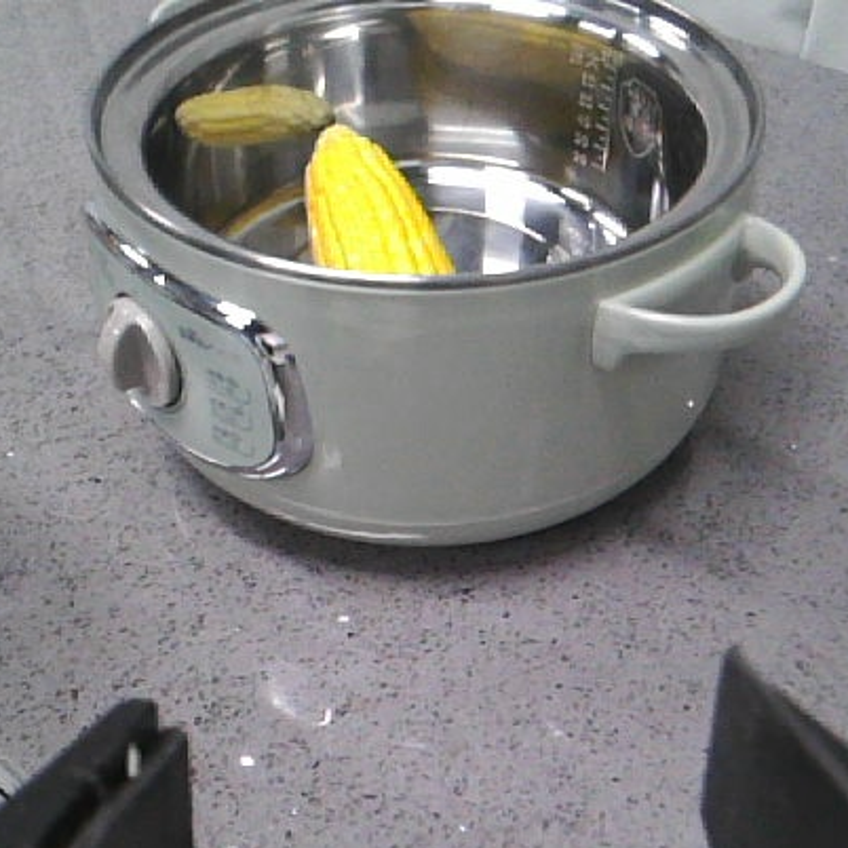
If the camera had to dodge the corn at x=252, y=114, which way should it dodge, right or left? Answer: Right.
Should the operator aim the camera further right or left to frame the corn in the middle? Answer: Left.
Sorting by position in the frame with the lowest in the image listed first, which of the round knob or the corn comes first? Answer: The round knob.
